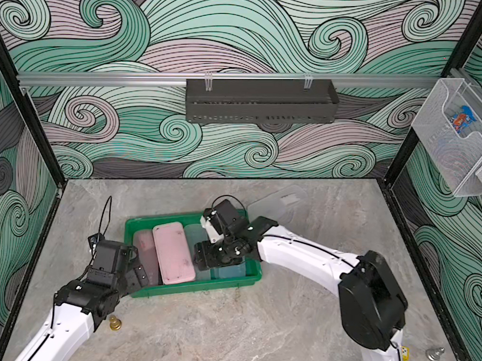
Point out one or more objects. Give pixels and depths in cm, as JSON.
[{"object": "small silver weight", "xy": [432, 354], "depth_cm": 83.1}, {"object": "blue red item in bin", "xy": [460, 121], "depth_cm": 85.6}]
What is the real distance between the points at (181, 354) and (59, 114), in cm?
79.5
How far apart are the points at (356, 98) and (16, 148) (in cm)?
101.3
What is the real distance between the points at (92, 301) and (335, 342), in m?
0.623
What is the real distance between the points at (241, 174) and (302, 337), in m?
0.599
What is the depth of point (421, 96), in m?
1.023
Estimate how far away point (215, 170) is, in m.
1.262
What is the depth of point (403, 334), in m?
0.886
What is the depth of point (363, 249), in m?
1.054
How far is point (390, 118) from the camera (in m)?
1.088
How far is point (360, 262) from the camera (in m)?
0.540
